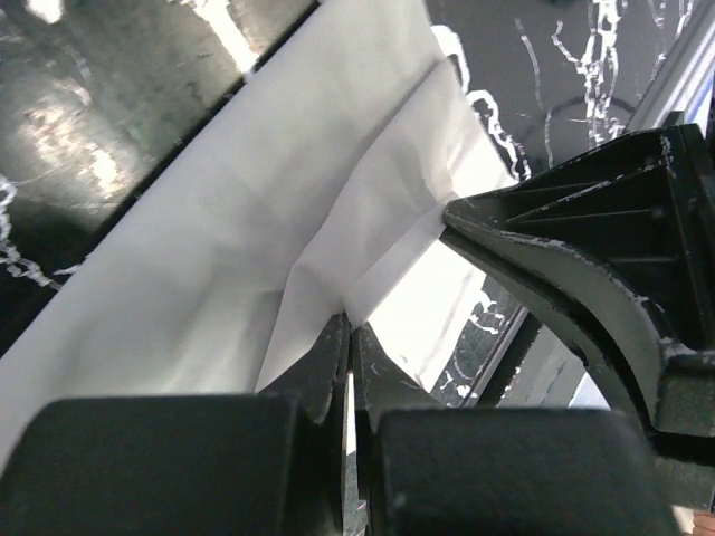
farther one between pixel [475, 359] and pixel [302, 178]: pixel [475, 359]
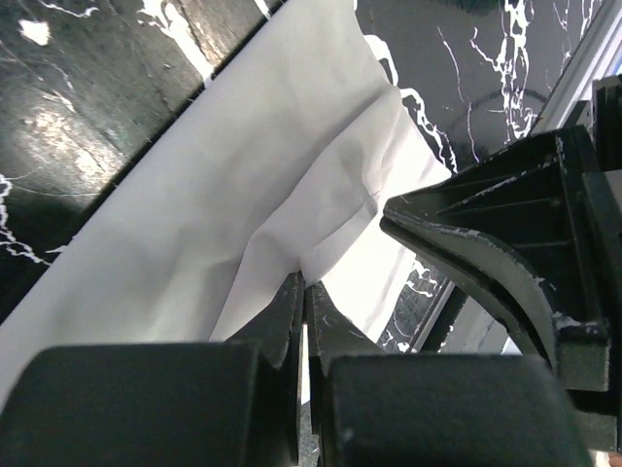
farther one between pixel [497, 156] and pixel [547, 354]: pixel [497, 156]
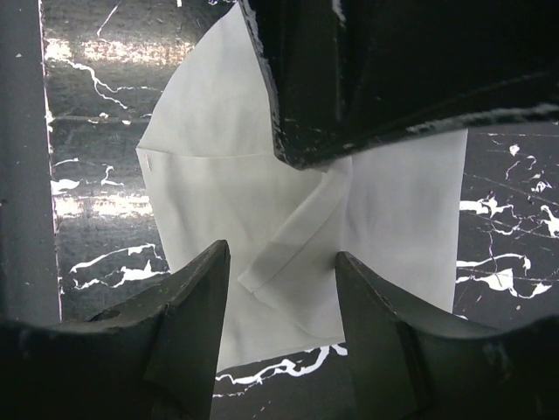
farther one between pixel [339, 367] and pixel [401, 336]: pixel [339, 367]
